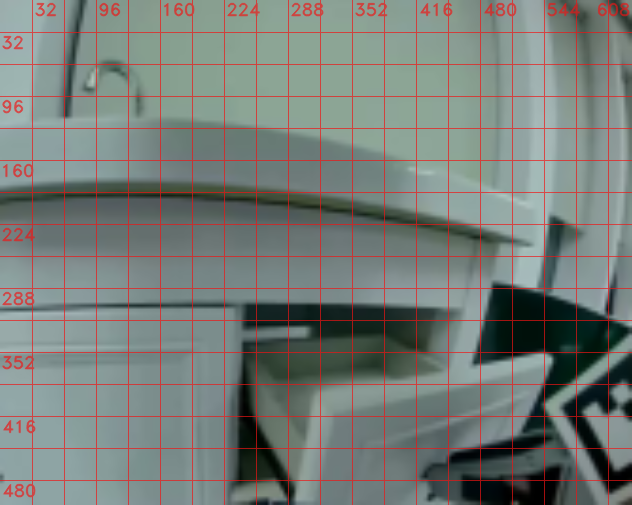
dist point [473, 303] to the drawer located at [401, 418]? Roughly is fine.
Approximately 0.27 metres.
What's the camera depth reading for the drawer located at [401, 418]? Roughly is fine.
Approximately 0.18 metres.
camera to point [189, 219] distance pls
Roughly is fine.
Approximately 0.26 metres.
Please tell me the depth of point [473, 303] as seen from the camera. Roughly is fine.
Approximately 0.40 metres.
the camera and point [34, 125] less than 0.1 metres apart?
No.
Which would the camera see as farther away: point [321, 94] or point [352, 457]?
Point [321, 94].
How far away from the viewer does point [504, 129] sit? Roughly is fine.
Approximately 1.37 metres.
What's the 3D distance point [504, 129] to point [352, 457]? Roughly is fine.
Approximately 1.61 metres.
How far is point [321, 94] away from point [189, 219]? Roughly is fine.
Approximately 0.91 metres.
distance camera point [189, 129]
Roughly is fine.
Approximately 0.22 metres.
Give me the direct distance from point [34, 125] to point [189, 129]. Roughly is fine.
Approximately 0.11 metres.
